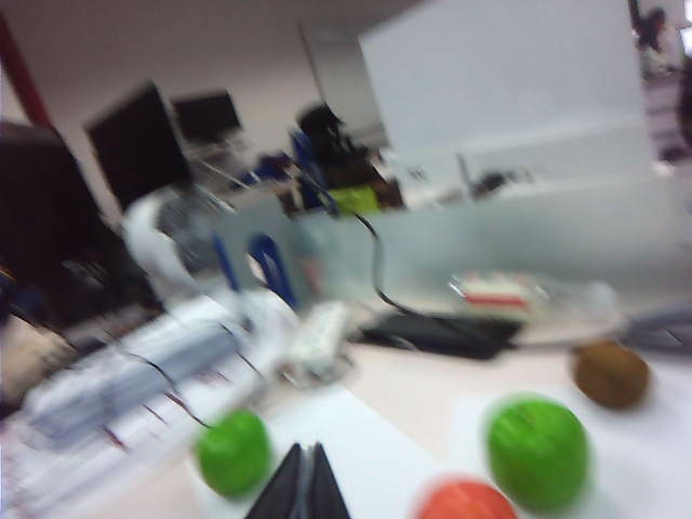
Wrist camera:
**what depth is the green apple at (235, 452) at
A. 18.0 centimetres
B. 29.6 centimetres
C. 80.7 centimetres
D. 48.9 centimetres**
D

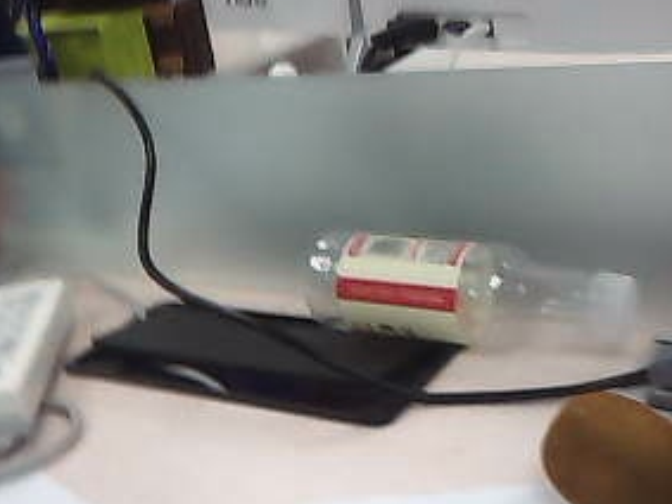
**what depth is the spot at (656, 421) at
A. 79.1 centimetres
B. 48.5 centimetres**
B

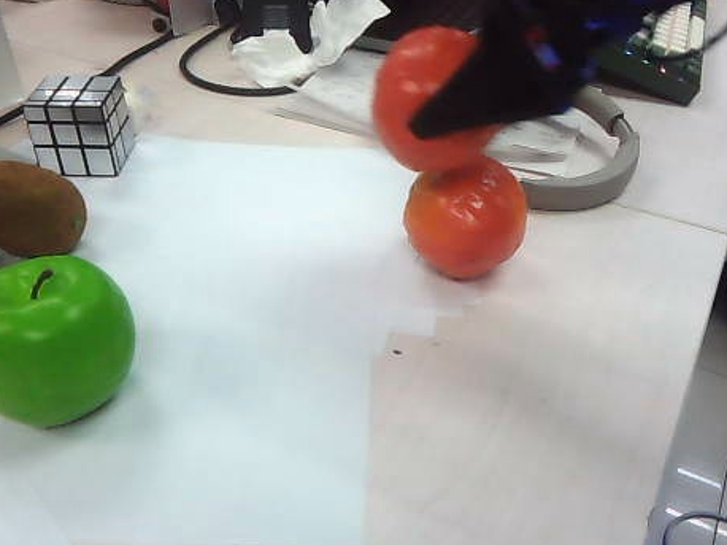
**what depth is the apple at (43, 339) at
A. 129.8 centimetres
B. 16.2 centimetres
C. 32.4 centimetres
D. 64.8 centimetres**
C

